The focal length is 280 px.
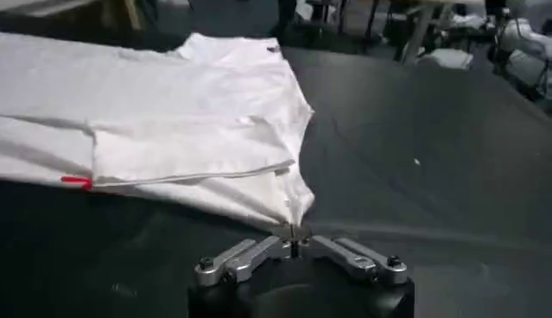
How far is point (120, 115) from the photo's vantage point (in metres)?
0.330

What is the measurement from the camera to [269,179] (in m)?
0.256

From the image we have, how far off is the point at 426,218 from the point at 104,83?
43.3cm

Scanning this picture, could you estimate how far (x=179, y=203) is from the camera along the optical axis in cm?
24.3

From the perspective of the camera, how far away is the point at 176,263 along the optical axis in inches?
8.04

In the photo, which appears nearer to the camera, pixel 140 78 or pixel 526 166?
pixel 526 166

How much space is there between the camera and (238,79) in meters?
0.425

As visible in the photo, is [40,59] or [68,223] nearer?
[68,223]

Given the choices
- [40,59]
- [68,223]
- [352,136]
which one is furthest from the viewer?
[40,59]

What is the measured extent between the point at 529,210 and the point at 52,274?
0.412 meters

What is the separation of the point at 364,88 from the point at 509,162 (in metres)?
0.226

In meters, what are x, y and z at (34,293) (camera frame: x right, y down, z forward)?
(-0.157, 0.087, 0.182)

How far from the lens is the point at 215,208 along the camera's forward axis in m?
0.235

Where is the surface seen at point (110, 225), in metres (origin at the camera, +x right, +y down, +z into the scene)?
(-0.134, 0.053, 0.227)

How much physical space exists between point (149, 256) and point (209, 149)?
0.375 ft

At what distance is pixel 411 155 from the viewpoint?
1.079 feet

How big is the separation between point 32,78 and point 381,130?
48.8 centimetres

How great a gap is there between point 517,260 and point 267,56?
17.71 inches

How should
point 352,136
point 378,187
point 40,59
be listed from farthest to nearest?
point 40,59 → point 352,136 → point 378,187

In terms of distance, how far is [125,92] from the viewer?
37.9cm

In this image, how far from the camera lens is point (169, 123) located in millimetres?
317

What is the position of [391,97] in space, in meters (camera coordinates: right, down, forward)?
(0.186, -0.099, 0.450)

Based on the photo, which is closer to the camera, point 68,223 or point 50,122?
point 68,223
